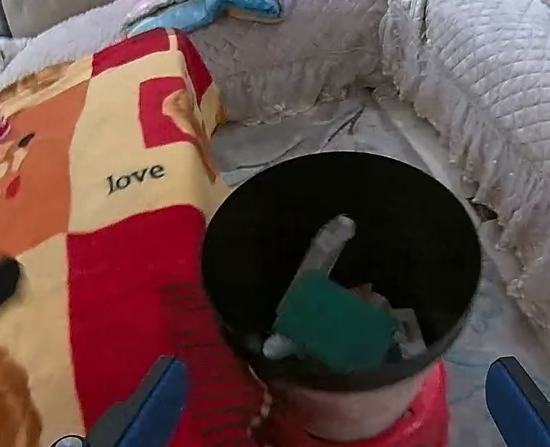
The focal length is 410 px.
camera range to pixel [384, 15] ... 1047 mm.
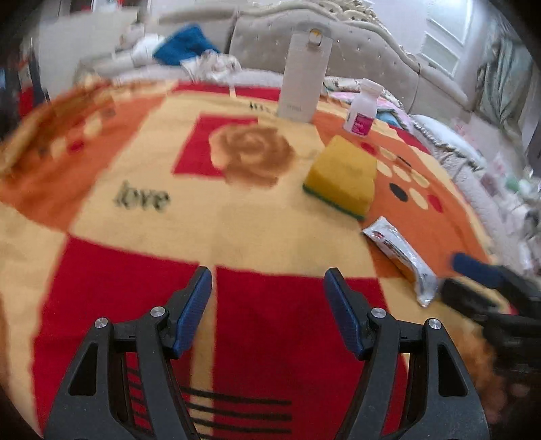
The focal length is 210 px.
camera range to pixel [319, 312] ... 118 mm.
